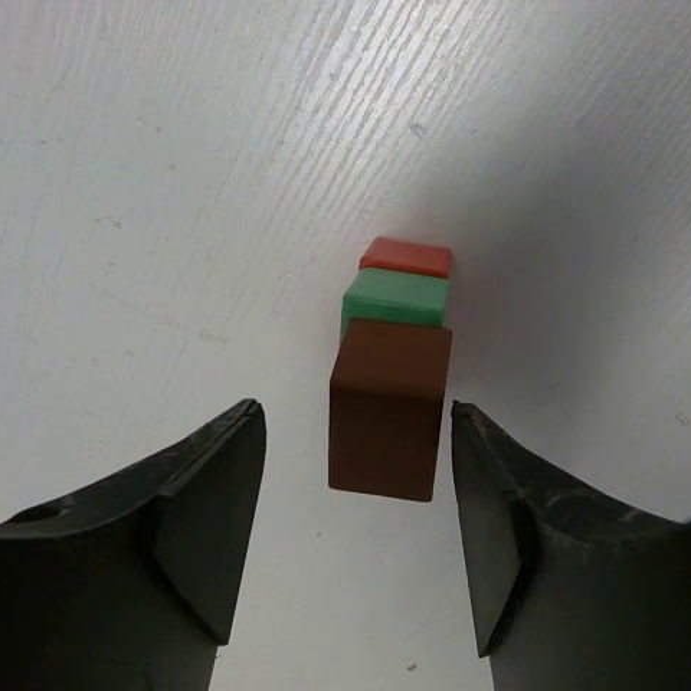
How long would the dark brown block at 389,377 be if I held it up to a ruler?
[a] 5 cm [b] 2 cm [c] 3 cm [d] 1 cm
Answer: [a] 5 cm
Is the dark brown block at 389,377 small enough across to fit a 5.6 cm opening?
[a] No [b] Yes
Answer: [b] Yes
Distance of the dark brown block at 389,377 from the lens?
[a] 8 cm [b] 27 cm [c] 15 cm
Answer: [c] 15 cm
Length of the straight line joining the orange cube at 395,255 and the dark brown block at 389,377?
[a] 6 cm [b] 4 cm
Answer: [a] 6 cm
